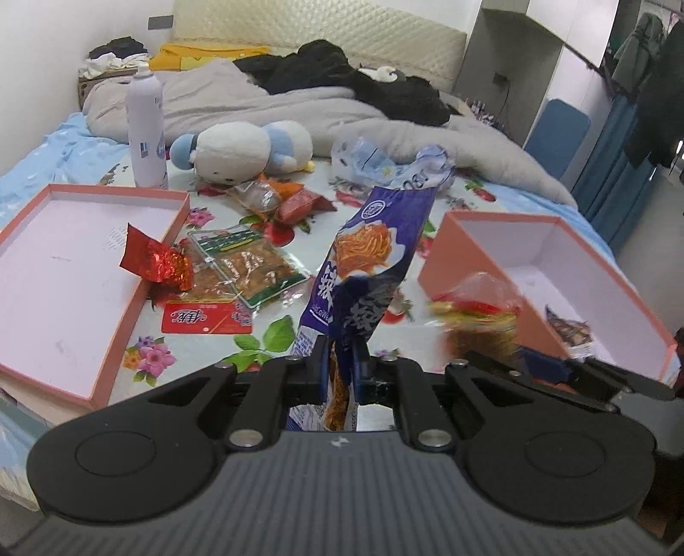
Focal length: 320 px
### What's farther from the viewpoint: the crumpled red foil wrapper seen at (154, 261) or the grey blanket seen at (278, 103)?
The grey blanket

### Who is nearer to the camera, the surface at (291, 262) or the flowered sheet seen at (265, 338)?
The flowered sheet seen at (265, 338)

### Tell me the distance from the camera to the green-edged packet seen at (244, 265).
About 0.380 m

